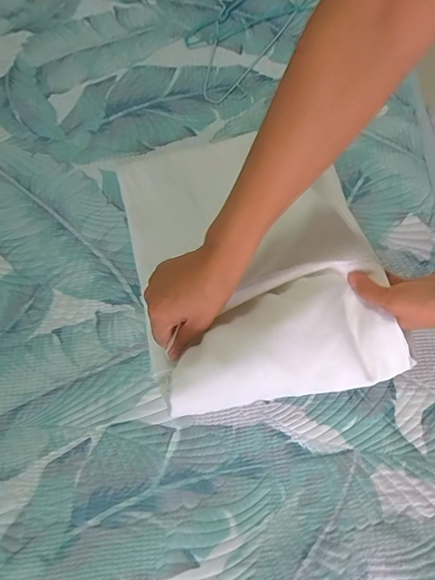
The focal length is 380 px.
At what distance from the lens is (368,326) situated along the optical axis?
0.378 meters

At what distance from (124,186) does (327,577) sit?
0.517 metres

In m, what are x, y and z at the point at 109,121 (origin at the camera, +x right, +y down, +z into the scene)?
(-0.170, -0.265, 0.595)

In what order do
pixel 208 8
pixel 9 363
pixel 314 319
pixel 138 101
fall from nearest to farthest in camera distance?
pixel 314 319 → pixel 9 363 → pixel 138 101 → pixel 208 8

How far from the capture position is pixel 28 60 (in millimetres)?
639

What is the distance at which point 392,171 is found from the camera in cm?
56.4

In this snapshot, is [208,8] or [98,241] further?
[208,8]

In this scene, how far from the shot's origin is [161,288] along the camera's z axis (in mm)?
353

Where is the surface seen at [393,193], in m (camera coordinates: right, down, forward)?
(0.256, -0.141, 0.553)

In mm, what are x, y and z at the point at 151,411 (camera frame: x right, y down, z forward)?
(-79, 144, 450)

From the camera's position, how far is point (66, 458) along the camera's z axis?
1.430 ft

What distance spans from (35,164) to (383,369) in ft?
1.810

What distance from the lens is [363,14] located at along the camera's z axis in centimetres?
24.2

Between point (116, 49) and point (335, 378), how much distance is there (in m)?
0.636

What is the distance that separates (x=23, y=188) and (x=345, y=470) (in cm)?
57.0

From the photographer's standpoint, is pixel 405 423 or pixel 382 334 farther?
pixel 405 423

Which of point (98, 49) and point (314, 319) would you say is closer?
point (314, 319)

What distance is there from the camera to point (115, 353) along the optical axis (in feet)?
1.556

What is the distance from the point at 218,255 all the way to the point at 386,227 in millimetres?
310

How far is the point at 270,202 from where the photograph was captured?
0.313m

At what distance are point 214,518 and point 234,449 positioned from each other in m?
0.072

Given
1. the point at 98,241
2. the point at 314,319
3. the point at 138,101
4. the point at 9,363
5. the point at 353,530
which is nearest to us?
the point at 314,319

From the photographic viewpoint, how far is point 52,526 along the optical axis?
0.412 meters
